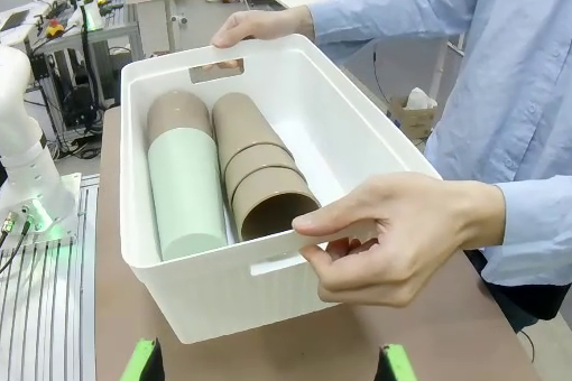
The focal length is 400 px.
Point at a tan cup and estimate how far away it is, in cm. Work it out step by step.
Position in the image: (175, 109)
Opposite edges: (147, 120), (208, 112)
Size in pixels = √((208 − 147)² + (120 − 112)²) = 62 px
Actual size ≈ 8.2 cm
Distance from the camera = focal length × actual size ÷ size in pixels = 400 × 8.2 ÷ 62 = 52.9 cm
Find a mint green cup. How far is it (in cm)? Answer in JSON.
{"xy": [182, 156], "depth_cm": 43.7}
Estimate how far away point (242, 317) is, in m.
0.372
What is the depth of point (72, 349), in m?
0.667
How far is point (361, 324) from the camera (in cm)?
53.2
